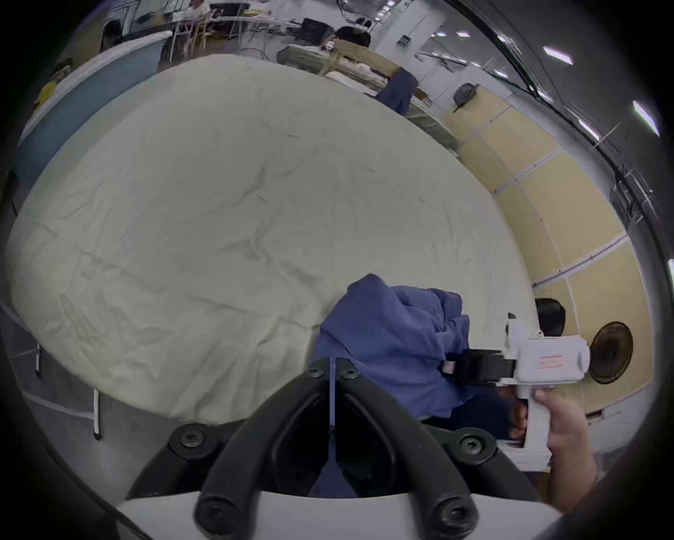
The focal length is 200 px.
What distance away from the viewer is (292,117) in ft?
1.169

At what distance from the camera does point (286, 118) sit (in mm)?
346

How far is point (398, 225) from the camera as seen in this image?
35.6 cm

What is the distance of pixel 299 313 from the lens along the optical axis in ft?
0.699

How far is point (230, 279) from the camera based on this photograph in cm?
19.3

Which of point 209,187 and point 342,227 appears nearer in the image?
point 209,187

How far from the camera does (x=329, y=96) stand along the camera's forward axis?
0.506 metres

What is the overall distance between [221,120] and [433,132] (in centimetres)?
215.5

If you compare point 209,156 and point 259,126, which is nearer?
point 209,156

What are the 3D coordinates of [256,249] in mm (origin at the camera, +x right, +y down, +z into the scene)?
(-94, -26, 218)

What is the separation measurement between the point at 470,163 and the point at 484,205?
5.140 ft

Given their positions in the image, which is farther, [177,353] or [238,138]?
[238,138]

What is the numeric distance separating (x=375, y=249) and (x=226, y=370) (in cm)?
25.6

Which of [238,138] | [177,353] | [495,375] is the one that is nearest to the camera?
[177,353]

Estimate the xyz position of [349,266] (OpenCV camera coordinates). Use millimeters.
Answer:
(17, -7, 269)

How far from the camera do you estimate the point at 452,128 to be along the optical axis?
6.897ft

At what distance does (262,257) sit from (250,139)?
230 millimetres

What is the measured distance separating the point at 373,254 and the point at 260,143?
27.3cm

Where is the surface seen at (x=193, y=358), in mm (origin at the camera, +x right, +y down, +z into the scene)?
(-137, 83, 148)

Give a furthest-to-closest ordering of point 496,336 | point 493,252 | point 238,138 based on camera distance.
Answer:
point 493,252, point 496,336, point 238,138

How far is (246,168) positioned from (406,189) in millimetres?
347

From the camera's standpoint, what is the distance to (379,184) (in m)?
0.382

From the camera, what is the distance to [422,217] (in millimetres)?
409
